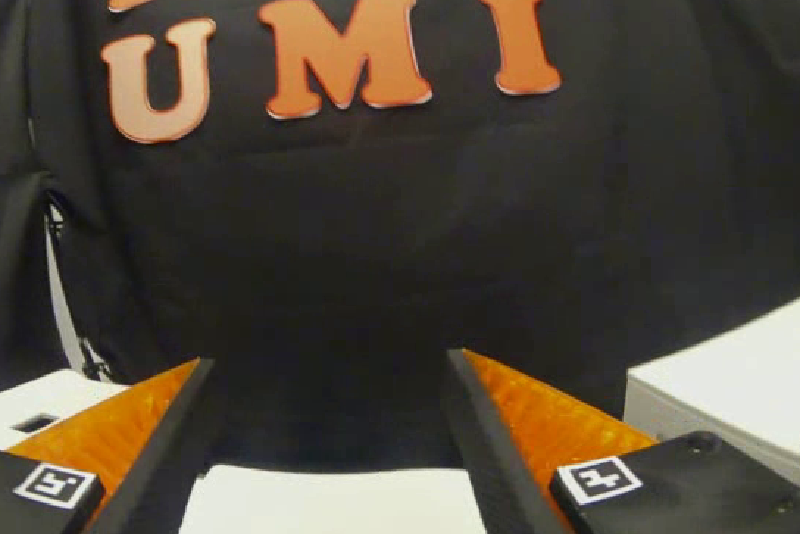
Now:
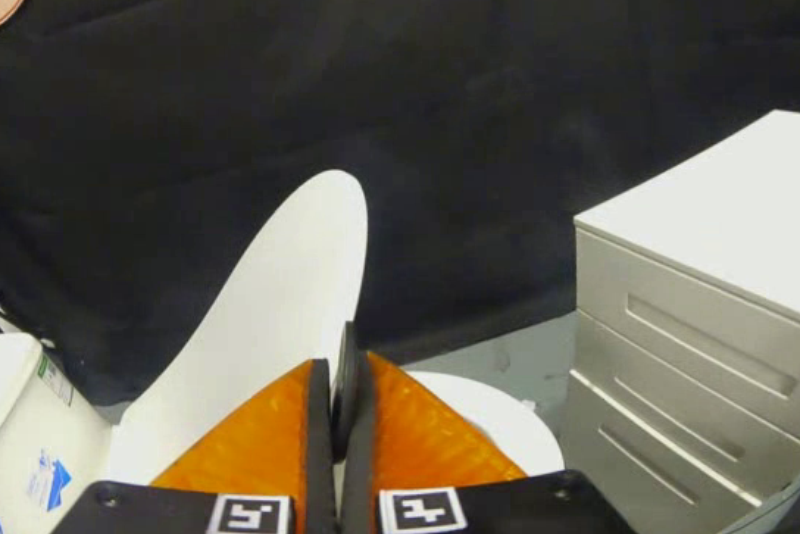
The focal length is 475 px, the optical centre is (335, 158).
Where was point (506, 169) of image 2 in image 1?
[601, 323]
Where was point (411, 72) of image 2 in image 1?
[528, 233]
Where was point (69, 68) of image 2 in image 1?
[229, 191]
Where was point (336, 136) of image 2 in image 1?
[457, 286]
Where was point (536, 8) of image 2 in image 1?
[645, 174]
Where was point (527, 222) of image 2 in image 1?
[611, 371]
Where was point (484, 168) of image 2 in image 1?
[581, 321]
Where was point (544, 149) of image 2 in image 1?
[638, 305]
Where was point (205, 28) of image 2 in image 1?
[356, 177]
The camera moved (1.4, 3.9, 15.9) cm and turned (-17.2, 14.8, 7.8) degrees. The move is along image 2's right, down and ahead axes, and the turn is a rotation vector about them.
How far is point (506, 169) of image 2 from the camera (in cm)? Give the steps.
Same point in image 1: (601, 323)
Lens distortion: too large to triangulate
Depth ≈ 121.4 cm
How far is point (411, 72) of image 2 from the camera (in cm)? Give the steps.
Same point in image 1: (528, 233)
Lens distortion: too large to triangulate
Depth ≈ 107.7 cm
